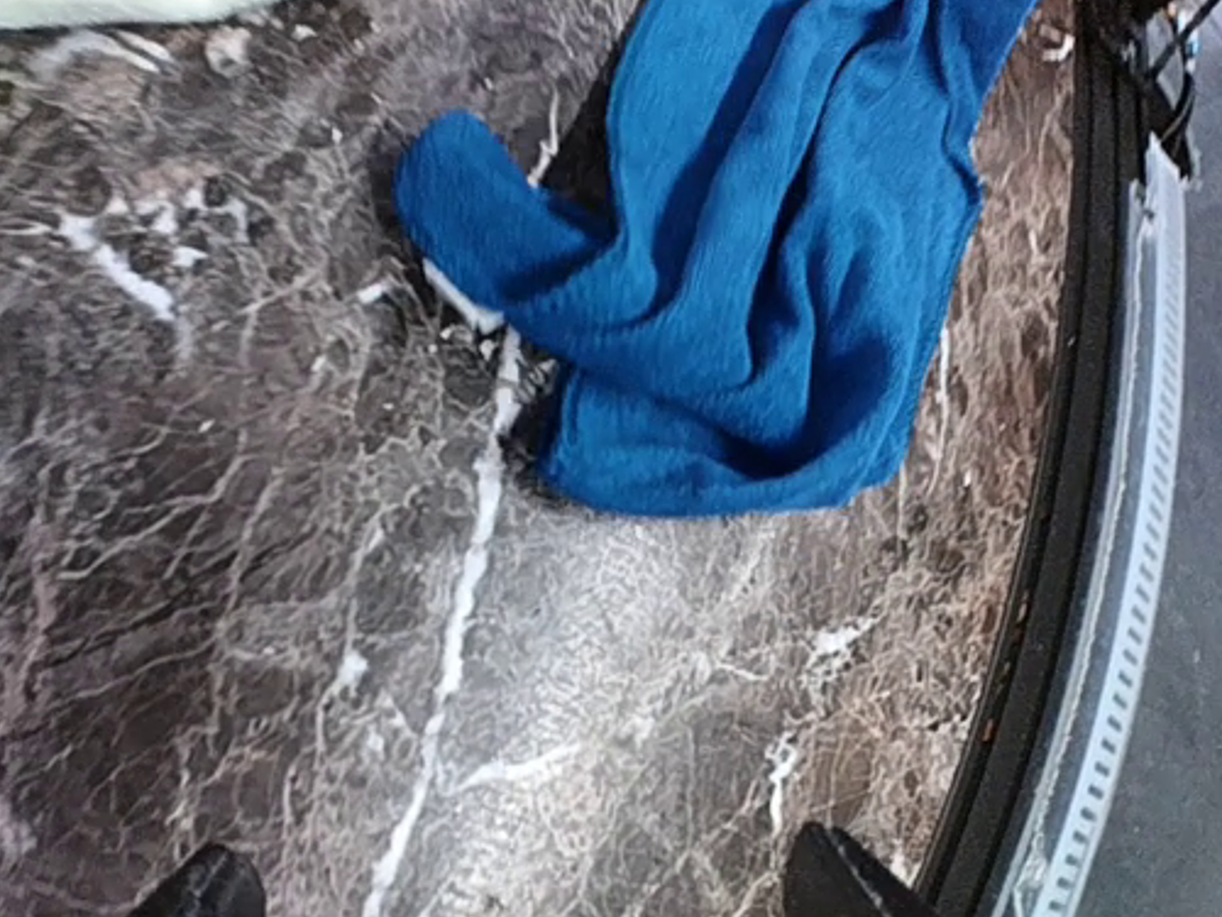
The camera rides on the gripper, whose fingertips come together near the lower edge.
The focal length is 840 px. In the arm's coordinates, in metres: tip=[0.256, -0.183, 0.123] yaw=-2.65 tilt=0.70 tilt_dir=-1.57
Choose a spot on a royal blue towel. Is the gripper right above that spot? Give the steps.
Royal blue towel: pixel (741, 328)
Where the gripper would land: (358, 744)
Gap right in the picture: about 0.102 m
Gap up in the picture: about 0.108 m
Picture right, in the arm's axes = (cos(yaw), sin(yaw)) = (cos(-2.65), sin(-2.65)) = (-0.882, -0.472)
Picture up, in the arm's axes = (-sin(yaw), cos(yaw)) = (0.472, -0.882)
Move = gap right * picture right + gap up * picture up = 0.102 * (-0.882, -0.472) + 0.108 * (0.472, -0.882) = (-0.039, -0.143) m
New position = tip + move = (0.256, -0.183) + (-0.039, -0.143) = (0.217, -0.326) m
Length of the move = sqrt((-0.039)^2 + (-0.143)^2) = 0.148 m
Lined up (within 0.02 m)? 0.148 >= 0.02, so no
